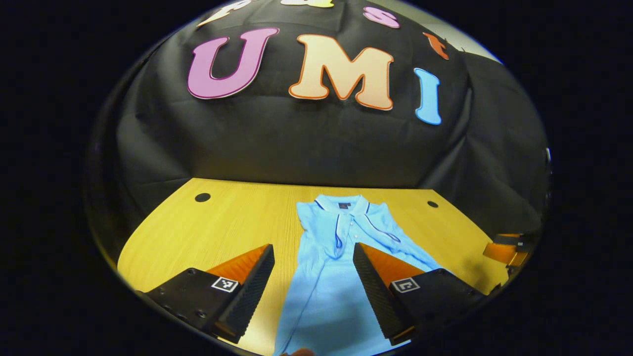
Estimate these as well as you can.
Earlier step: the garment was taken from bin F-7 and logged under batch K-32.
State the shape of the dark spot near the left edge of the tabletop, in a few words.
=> Round, like a circle
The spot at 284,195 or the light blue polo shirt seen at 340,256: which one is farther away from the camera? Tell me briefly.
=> That would be the spot at 284,195.
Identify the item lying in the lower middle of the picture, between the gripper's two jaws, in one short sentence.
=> It is a light blue polo shirt.
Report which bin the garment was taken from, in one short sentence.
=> The garment was taken from bin F-7.
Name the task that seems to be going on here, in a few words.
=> Folding or handling clothing
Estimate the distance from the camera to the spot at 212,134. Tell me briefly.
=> Its depth is about 40.1 centimeters.
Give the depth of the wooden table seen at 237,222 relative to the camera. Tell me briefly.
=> Estimated at 32.6 centimeters.
